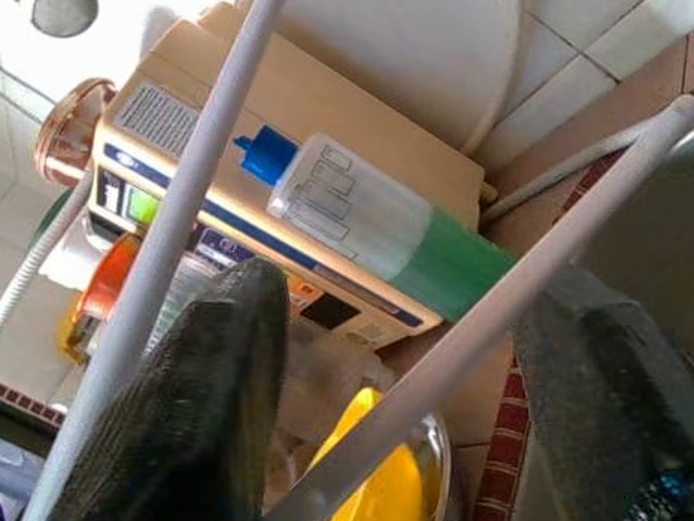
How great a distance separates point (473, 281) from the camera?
0.367 m

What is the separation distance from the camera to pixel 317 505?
79 mm

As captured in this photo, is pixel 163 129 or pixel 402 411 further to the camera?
pixel 163 129

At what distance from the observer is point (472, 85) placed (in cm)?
46.3

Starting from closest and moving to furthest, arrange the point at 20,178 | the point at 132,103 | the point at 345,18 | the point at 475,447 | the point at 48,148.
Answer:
the point at 475,447 → the point at 132,103 → the point at 345,18 → the point at 48,148 → the point at 20,178

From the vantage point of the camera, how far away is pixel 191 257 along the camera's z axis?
483 millimetres

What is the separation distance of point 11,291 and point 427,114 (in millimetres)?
389

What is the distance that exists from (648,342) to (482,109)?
17.14 inches

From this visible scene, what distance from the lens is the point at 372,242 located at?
35.9cm

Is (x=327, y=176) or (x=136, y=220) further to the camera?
(x=136, y=220)

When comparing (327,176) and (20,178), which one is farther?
(20,178)

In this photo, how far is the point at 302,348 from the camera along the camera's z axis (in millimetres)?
495

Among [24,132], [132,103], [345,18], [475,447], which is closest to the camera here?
[475,447]

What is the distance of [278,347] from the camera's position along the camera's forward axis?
9.3cm

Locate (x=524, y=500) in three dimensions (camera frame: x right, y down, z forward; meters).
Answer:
(0.092, 0.125, 0.311)

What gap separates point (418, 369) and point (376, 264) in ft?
0.936

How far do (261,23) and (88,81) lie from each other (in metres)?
0.496

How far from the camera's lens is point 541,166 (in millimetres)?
454

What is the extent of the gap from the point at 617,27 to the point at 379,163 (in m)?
0.182

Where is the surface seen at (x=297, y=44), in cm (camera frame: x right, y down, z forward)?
(-4.2, -18.3, 50.2)

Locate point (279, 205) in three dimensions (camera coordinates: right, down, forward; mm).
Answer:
(-40, -33, 361)

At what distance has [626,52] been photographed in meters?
0.389

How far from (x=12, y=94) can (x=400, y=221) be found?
0.653 m
